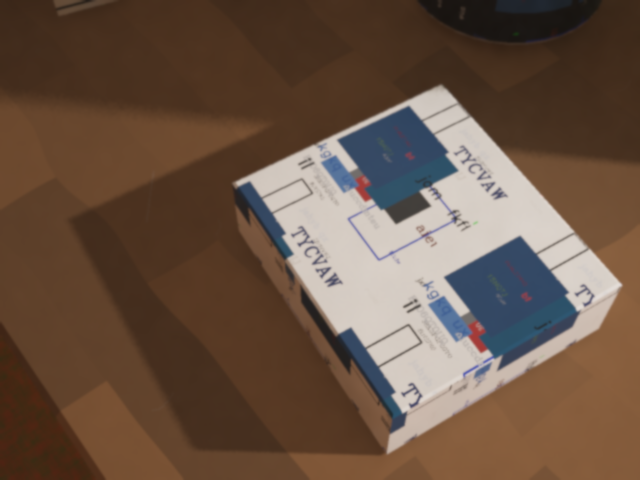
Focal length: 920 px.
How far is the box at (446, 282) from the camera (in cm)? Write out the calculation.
True span ≈ 8.6 cm
Opposite edges: (345, 130), (510, 379)
Span in pixels = √((510 − 345)² + (379 − 130)²) = 299 px
Depth = focal length × true span ÷ span in pixels = 920 × 8.6 ÷ 299 = 26.5 cm
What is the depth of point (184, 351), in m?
0.263
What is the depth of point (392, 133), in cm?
27.2
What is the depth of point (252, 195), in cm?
26.0
